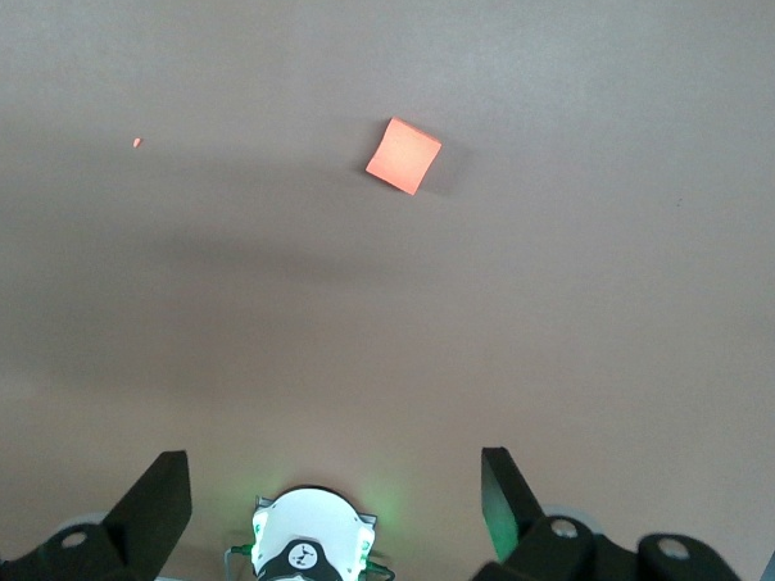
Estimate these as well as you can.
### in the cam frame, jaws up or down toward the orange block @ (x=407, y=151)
Up.

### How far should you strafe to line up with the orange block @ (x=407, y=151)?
Right: 5.7 cm.

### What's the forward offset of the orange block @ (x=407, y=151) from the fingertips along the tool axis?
40.6 cm.

